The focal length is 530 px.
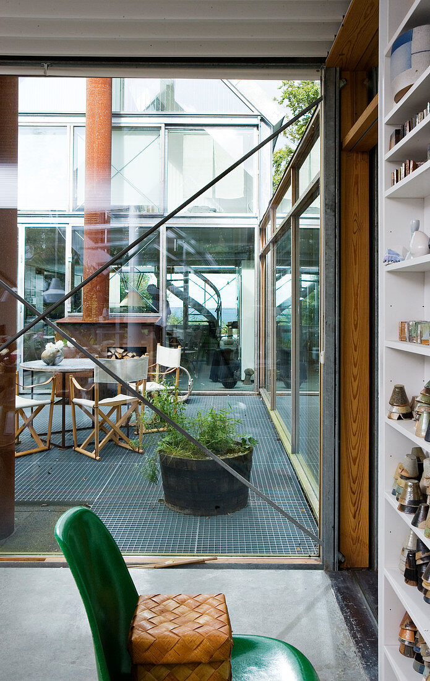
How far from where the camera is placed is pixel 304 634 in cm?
216

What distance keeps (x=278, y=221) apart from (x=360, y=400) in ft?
3.49

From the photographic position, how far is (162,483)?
287 centimetres

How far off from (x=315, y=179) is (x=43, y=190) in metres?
1.48

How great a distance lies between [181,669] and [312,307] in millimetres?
2027

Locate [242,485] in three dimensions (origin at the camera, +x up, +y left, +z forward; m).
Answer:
(-0.78, -0.15, 2.85)

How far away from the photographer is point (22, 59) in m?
2.79

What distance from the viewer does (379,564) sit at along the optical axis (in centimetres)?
169

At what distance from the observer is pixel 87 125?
2.89 metres

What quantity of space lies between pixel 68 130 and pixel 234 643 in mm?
2588

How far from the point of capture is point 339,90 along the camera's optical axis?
2.72 m

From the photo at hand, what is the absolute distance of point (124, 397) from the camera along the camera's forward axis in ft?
9.53

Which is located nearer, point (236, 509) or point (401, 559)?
point (401, 559)

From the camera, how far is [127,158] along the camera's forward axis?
287 centimetres

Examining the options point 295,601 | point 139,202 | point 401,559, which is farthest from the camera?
point 139,202

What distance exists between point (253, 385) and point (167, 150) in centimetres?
136

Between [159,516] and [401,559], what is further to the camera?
[159,516]

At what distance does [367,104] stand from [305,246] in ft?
2.54

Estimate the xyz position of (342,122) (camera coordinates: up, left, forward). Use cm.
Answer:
(112, -66, 273)

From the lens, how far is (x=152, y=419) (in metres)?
2.90

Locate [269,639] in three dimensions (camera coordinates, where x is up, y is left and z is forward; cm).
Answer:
(-82, -15, 144)

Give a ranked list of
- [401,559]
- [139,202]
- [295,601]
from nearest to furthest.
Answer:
[401,559] → [295,601] → [139,202]

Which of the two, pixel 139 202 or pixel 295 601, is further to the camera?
pixel 139 202
